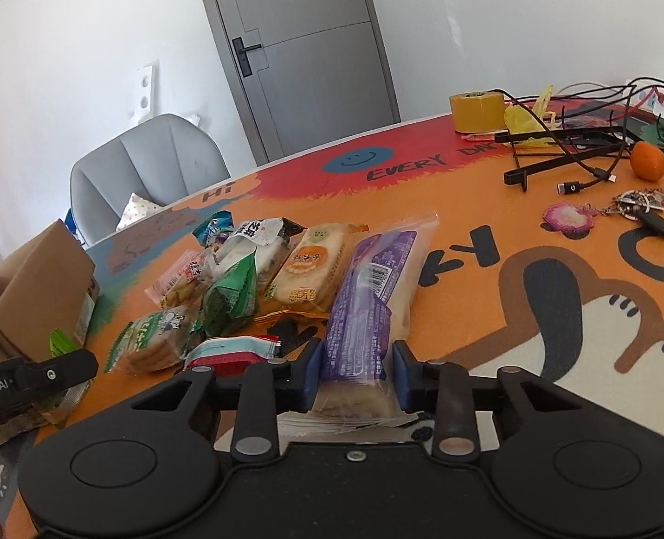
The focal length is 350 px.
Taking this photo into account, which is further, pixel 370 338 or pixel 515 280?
pixel 515 280

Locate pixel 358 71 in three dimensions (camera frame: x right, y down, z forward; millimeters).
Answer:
(132, -1080, 1669)

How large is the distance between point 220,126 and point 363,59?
0.856 m

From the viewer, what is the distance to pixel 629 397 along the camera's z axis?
10.4 cm

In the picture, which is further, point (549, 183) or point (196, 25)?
point (196, 25)

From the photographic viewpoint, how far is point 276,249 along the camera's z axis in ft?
0.842

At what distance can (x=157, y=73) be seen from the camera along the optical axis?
4.790 feet

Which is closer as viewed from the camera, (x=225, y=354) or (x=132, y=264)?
(x=225, y=354)

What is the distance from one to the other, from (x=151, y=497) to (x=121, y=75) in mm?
2081

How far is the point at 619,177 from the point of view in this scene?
0.787 feet

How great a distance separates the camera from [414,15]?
1.122m

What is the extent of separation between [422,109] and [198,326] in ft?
5.203

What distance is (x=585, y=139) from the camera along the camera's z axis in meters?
0.316

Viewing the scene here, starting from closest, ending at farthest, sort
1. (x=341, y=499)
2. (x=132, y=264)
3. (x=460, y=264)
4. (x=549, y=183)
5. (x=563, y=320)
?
(x=341, y=499) → (x=563, y=320) → (x=460, y=264) → (x=549, y=183) → (x=132, y=264)

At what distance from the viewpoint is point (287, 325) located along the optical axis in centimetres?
21.5

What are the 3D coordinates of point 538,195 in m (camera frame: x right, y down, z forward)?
(0.175, -0.063, 0.253)

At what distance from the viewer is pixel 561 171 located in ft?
0.900

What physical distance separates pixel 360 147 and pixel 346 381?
418 millimetres

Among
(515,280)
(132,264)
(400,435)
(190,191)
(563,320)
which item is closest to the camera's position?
(400,435)

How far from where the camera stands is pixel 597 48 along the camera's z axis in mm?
430

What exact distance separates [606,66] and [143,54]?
197.3 centimetres

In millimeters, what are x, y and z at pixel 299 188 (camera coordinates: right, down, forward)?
(-39, -95, 400)

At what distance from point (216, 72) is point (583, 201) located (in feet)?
5.998
